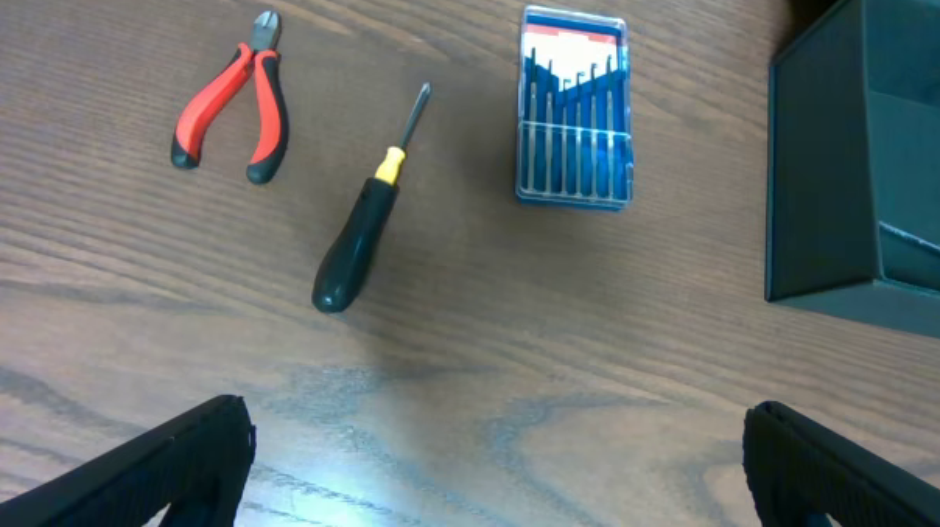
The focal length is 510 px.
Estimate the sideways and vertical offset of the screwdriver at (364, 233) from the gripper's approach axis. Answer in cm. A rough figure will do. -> 7 centimetres left, 4 centimetres down
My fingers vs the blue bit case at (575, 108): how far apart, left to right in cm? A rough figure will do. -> 5 centimetres right
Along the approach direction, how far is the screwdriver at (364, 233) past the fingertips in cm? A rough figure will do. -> 18 centimetres
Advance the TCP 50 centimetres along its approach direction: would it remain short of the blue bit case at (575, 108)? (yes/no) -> no
